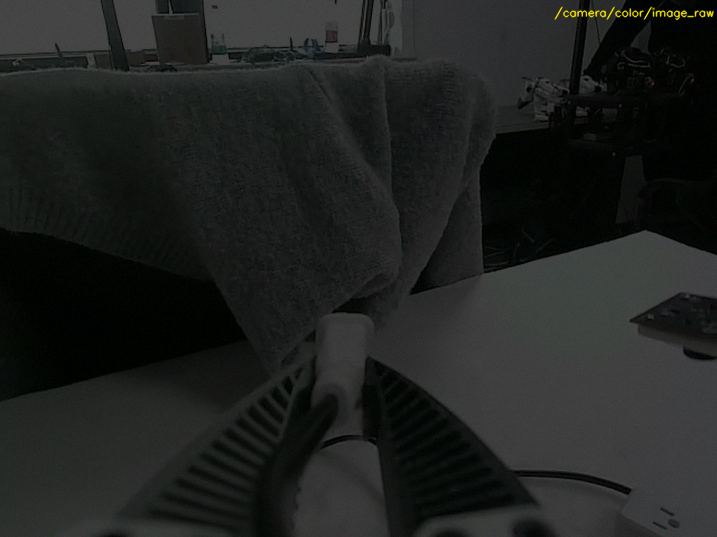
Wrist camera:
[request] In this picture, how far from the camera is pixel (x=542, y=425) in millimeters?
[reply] 365
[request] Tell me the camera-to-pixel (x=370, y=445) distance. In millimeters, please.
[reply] 357
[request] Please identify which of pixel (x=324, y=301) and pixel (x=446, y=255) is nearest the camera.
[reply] pixel (x=324, y=301)
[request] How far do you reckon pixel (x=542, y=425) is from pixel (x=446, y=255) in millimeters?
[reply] 228
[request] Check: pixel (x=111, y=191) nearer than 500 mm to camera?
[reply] yes
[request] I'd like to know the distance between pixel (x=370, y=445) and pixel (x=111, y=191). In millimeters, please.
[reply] 272
